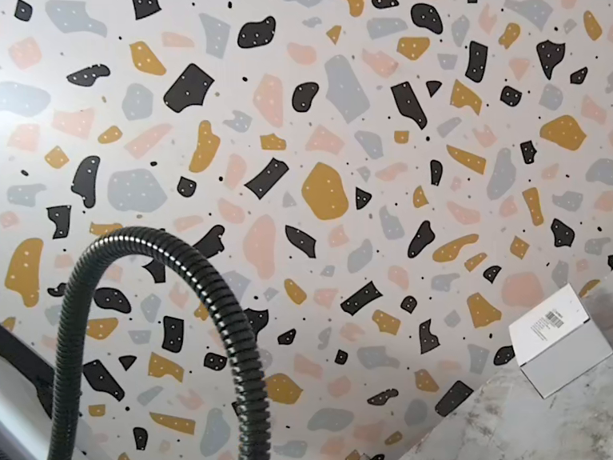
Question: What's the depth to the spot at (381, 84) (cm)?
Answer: I'd say 68 cm.

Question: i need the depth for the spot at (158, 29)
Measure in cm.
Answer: The depth is 69 cm.

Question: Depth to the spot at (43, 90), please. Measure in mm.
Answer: Depth: 708 mm.

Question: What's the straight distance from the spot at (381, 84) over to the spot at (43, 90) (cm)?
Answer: Close to 37 cm.

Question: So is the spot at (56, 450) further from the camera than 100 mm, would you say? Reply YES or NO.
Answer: YES

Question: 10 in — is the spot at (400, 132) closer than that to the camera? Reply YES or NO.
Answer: NO

